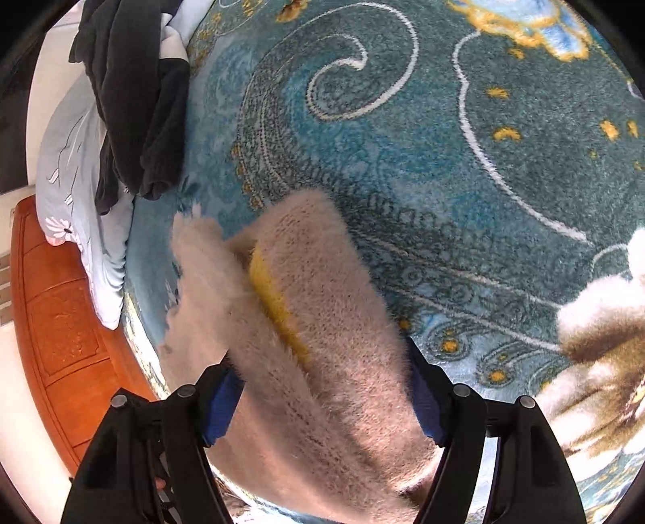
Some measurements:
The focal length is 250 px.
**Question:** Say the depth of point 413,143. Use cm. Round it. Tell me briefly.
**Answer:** Roughly 9 cm from the viewpoint.

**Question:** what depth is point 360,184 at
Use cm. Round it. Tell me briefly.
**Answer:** Depth: 11 cm.

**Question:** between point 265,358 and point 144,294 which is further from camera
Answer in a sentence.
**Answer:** It would be point 144,294.

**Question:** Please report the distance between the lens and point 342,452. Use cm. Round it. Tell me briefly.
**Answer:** 9 cm from the camera.

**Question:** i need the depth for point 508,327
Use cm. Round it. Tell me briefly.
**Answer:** 8 cm or so.

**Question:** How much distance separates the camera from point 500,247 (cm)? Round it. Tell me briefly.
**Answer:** Depth: 8 cm.

